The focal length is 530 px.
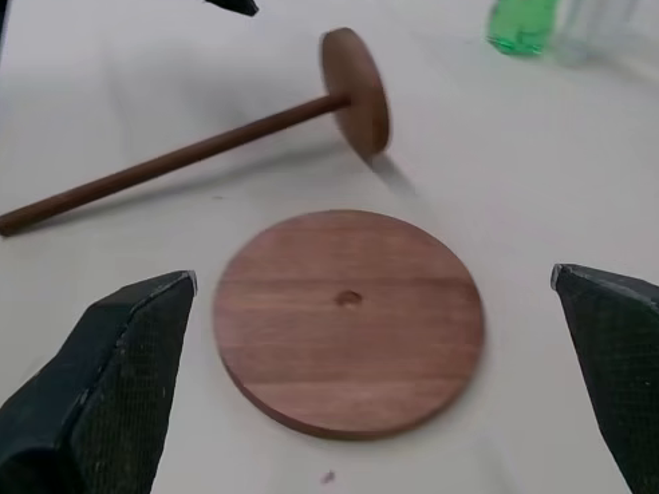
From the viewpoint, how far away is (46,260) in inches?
11.85

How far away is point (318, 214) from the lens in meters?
0.320

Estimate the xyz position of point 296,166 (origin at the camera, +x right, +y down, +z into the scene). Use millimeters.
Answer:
(-23, -56, 370)

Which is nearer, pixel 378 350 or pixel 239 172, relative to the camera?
pixel 378 350

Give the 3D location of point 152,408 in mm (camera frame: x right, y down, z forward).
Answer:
(-27, 24, 79)

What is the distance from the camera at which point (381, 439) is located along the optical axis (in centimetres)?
23.5

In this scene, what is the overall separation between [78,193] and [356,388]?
0.672 feet

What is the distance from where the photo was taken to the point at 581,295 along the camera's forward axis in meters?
0.094

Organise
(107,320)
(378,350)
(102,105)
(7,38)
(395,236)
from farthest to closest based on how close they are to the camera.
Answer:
(7,38) > (102,105) > (395,236) > (378,350) > (107,320)

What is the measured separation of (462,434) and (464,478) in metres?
0.020

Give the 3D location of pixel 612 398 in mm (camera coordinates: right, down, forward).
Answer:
(44, 24, 83)

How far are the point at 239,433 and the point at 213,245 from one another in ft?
0.389

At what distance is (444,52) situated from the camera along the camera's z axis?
50.1 cm

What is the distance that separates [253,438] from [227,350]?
43 millimetres

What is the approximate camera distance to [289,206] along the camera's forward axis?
1.117 feet

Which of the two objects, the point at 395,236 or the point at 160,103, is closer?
the point at 395,236

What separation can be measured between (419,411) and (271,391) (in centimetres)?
6.7

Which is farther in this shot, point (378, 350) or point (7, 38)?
point (7, 38)

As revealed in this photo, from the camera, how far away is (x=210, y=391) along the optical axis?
24.9cm

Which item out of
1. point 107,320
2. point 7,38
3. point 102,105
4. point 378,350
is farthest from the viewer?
point 7,38

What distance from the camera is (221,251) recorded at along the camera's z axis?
0.311 m

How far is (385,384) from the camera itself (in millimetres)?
243

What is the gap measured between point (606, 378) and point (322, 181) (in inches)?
11.28
